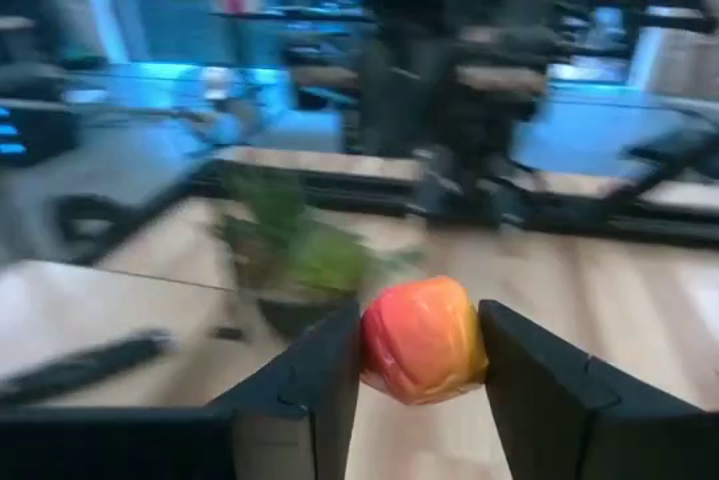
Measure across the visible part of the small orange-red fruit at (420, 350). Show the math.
True size ≈ 2.6 cm
Edge pixels: (409, 281), (430, 403)
Apparent size = √((430 - 409)² + (403 - 281)²) = 124 px
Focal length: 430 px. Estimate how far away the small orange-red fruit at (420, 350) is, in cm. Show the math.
Depth = focal length × true size / apparent size = 430 × 2.6 / 124 = 9.0 cm
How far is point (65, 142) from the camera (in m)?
2.94
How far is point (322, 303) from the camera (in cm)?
30.7
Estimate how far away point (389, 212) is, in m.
0.52
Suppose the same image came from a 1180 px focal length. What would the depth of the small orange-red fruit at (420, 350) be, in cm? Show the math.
Depth = focal length × true size / apparent size = 1180 × 2.6 / 124 = 24.7 cm
